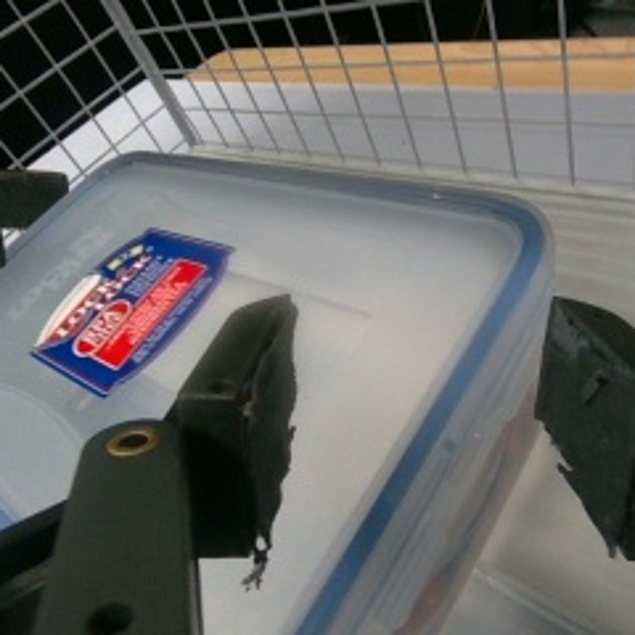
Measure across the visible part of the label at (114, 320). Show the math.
Actual size ≈ 6.0 cm
Opposite edges: (63, 372), (196, 239)
Apparent size = √((196 - 63)² + (372 - 239)²) = 188 px
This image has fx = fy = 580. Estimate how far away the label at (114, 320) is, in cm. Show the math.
Distance from the camera = focal length · actual size / apparent size = 580 · 6.0 / 188 = 18.5 cm
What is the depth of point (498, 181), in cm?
25.6
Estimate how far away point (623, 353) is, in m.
0.080
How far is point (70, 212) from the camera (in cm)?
23.0
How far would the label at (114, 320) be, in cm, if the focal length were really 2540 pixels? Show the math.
Distance from the camera = focal length · actual size / apparent size = 2540 · 6.0 / 188 = 81.1 cm
